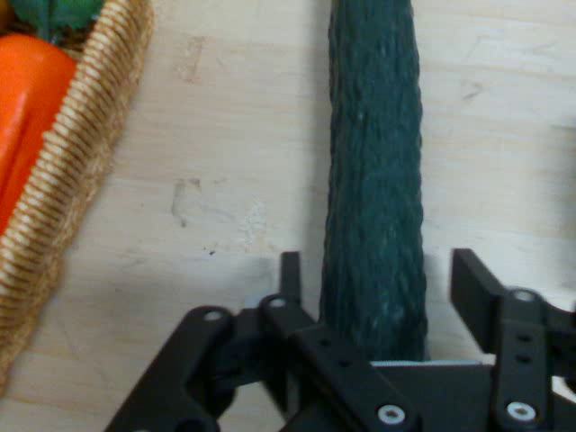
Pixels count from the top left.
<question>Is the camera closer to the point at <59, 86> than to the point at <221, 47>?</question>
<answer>Yep</answer>
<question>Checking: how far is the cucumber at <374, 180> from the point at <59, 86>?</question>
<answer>Roughly 4.9 inches</answer>
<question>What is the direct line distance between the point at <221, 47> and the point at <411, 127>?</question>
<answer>Roughly 4.0 inches</answer>
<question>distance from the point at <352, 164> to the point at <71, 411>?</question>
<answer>Roughly 5.7 inches</answer>
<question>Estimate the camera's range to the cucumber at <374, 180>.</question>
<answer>Roughly 7.5 inches</answer>
